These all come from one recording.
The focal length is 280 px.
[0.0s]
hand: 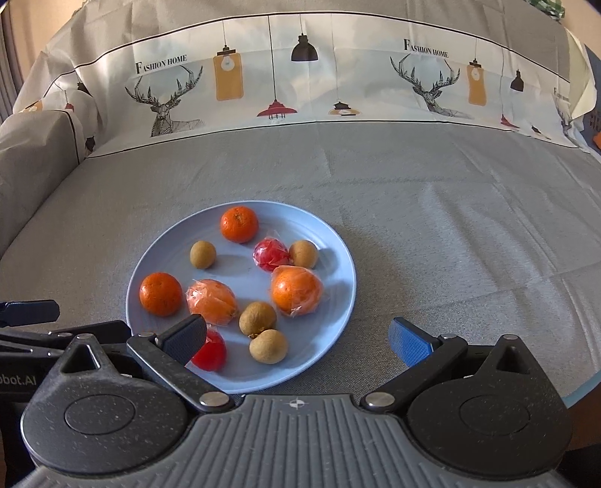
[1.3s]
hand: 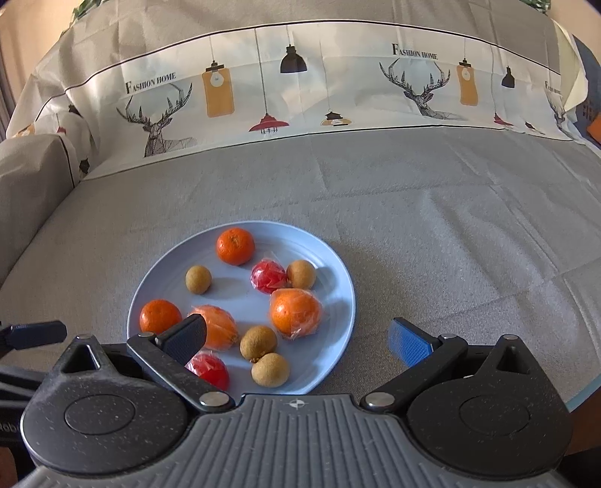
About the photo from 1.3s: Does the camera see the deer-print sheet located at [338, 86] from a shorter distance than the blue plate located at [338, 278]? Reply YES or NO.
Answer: NO
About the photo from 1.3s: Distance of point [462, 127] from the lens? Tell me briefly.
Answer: About 20.1 in from the camera.
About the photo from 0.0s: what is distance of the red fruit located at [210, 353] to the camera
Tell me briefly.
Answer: Estimated at 7.2 in.
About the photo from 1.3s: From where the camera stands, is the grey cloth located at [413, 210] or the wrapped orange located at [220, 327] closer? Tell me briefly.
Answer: The wrapped orange is the nearer one.
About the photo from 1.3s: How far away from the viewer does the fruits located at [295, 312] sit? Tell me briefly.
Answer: I'd say 8.0 in.
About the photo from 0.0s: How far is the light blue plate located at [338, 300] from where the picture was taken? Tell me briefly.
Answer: The camera is 8.7 in from the light blue plate located at [338, 300].
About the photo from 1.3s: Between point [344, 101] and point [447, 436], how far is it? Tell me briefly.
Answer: Somewhere around 25.1 in.
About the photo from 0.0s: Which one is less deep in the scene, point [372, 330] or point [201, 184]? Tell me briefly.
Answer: Point [372, 330] is the nearer one.
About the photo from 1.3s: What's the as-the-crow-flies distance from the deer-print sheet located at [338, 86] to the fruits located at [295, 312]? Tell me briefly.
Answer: That's roughly 21.1 in.
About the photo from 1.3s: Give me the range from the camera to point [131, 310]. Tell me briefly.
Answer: Estimated at 8.6 in.
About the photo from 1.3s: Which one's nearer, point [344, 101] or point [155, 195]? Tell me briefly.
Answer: Point [155, 195] is nearer the lens.
